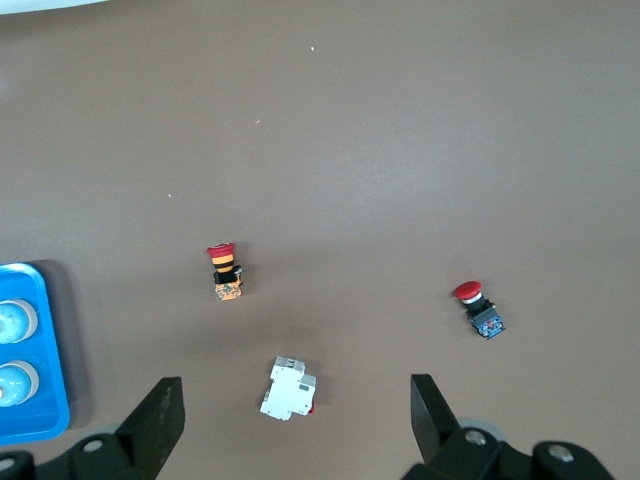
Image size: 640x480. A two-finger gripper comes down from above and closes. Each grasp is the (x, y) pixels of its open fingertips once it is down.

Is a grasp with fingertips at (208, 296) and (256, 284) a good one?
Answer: Yes

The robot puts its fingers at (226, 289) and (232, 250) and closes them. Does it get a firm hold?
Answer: No

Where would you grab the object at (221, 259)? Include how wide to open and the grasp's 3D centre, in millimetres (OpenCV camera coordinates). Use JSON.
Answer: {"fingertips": [[210, 273], [249, 267]], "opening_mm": 58, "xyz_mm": [-134, 42, 563]}

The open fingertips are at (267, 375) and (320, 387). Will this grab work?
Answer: Yes

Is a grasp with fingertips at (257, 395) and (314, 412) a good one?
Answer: Yes

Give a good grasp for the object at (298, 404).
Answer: [[265, 380], [319, 392]]

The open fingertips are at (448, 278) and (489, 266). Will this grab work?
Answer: No

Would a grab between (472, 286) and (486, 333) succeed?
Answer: No

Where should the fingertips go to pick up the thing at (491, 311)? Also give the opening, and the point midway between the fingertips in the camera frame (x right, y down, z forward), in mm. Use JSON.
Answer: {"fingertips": [[459, 317], [495, 298]], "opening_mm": 58, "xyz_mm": [226, 96, 561]}

